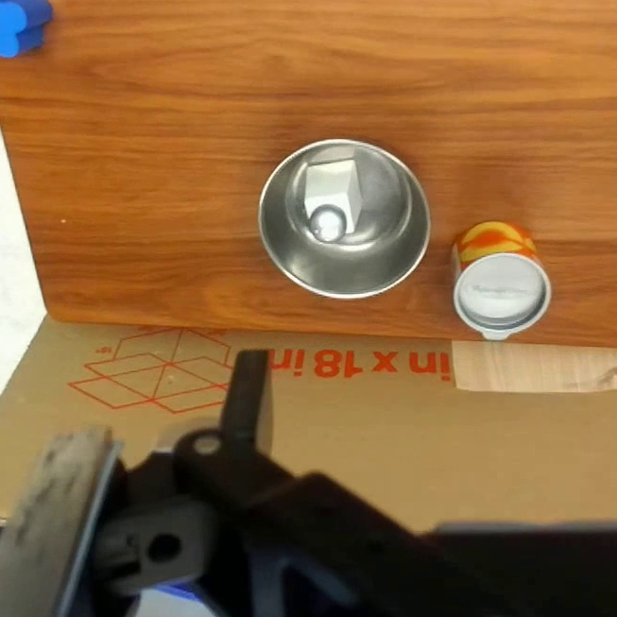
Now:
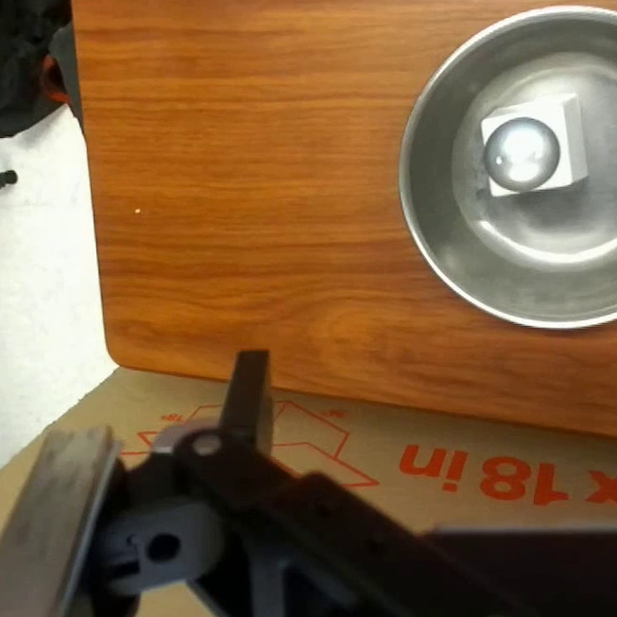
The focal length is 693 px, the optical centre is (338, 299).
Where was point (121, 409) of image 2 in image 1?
[58, 347]
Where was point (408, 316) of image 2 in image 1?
[263, 279]
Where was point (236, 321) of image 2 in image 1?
[146, 288]
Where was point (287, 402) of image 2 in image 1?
[183, 329]
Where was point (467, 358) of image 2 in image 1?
[301, 301]
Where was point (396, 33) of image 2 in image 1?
[243, 117]
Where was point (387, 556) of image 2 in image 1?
on the gripper
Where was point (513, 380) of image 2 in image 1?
[329, 311]
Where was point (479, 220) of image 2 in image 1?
[304, 228]
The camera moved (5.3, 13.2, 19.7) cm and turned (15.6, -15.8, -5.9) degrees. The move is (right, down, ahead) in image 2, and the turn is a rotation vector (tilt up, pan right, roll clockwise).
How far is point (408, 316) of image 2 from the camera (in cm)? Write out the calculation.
Same point in image 1: (263, 279)
Lens distortion: small
With the camera's turn undone = (263, 279) rotated by (-15.6, 15.8, 5.9) degrees = (449, 475)
Shift in y = 475 - 316 = 159 px
Pixels from centre = 475 - 299 = 176 px
Depth = (focal length · move down - pixels from centre · move ahead) / shift = (693 · 13.2 - 176 · 19.7) / 159 = (9147.6 - 3467.2) / 159 = 5680.4 / 159 = 35.7 cm
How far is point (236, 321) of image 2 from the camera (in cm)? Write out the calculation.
Same point in image 1: (146, 288)
Lens distortion: small
With the camera's turn undone = (146, 288) rotated by (-15.6, 15.8, 5.9) degrees = (332, 468)
Shift in y = 468 - 321 = 147 px
Pixels from centre = 468 - 299 = 169 px
Depth = (focal length · move down - pixels from centre · move ahead) / shift = (693 · 13.2 - 169 · 19.7) / 147 = (9147.6 - 3329.3) / 147 = 5818.3 / 147 = 39.6 cm
